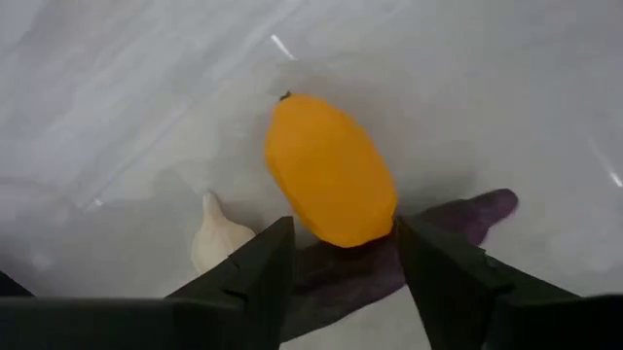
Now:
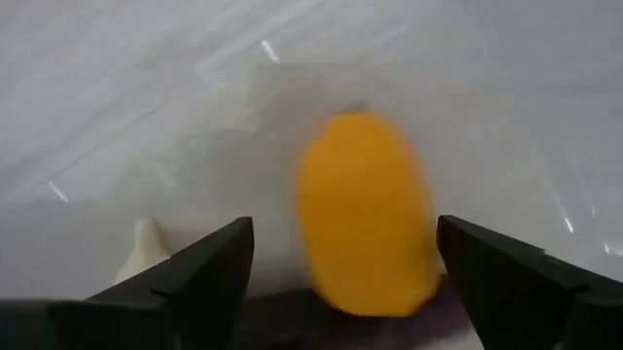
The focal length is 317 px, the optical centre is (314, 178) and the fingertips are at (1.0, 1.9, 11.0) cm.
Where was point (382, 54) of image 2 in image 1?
[373, 38]
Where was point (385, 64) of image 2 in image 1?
[378, 46]
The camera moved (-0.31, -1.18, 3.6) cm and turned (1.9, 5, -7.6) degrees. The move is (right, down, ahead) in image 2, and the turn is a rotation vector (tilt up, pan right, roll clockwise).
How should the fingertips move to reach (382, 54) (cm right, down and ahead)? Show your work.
Same point in image 1: (373, 38)
Lens distortion: small
Without the rotation = (373, 38) rotated by (-1.9, -5, 7.6) degrees = (361, 59)
Shift in x = 361 - 382 = -21 px
Pixels from centre = 361 - 314 = 47 px
Depth = (focal length * move right - pixels from centre * move ahead) / shift = (317 * (-0.31) - 47 * 3.6) / (-21) = (-98.27 - 169.2) / (-21) = -267.47 / (-21) = 12.7 cm
Right of the camera = (x - centre x) * depth / focal length = (382 - 314) * 12.7 / 317 = 2.7 cm
Down from the camera = (y - centre y) * depth / focal length = (54 - 178) * 12.7 / 317 = -5.0 cm
From the fingertips = (right, down, depth) - fingertips = (2.7, -5.0, 12.7) - (1.0, 1.9, 11.0) = (1.7, -6.9, 1.7) cm
If I closed now, would that point be between the fingertips? no
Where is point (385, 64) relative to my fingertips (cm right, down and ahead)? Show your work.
Same point in image 1: (378, 46)
Lens distortion: small
Without the rotation = (378, 46) rotated by (-1.9, -5, 7.6) degrees = (365, 68)
Shift in x = 365 - 385 = -20 px
Pixels from centre = 365 - 314 = 51 px
Depth = (focal length * move right - pixels from centre * move ahead) / shift = (317 * (-0.31) - 51 * 3.6) / (-20) = (-98.27 - 183.6) / (-20) = -281.87 / (-20) = 14.1 cm
Right of the camera = (x - centre x) * depth / focal length = (385 - 314) * 14.1 / 317 = 3.2 cm
Down from the camera = (y - centre y) * depth / focal length = (64 - 178) * 14.1 / 317 = -5.1 cm
From the fingertips = (right, down, depth) - fingertips = (3.2, -5.1, 14.1) - (1.0, 1.9, 11.0) = (2.2, -7.0, 3.1) cm
If I closed now, would that point be between the fingertips? no
